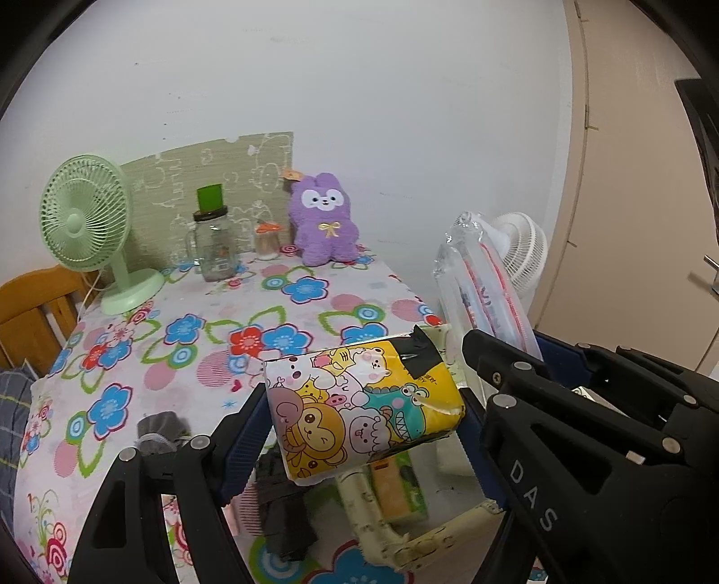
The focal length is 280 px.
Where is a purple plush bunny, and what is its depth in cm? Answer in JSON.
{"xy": [326, 236], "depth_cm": 54.4}
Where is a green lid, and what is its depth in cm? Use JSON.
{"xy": [208, 195], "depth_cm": 42.4}
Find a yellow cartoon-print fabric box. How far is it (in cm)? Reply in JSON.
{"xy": [348, 406], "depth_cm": 9.7}
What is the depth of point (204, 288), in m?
0.482
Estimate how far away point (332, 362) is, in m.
0.113
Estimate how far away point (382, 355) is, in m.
0.117
